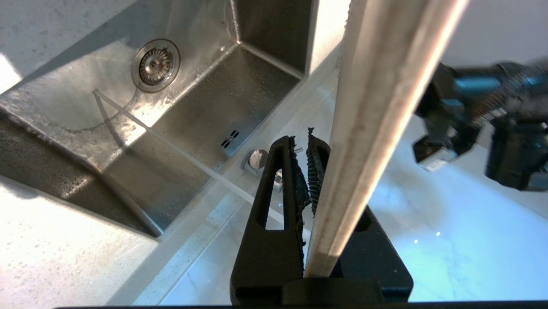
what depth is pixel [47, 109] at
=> 41 centimeters or so.
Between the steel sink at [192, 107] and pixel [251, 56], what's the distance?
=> 22 centimeters
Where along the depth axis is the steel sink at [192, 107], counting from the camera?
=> The camera is 65 centimeters from the steel sink at [192, 107].
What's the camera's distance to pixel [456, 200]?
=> Its depth is about 75 centimeters.
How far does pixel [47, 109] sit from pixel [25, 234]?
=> Just about 24 centimeters.
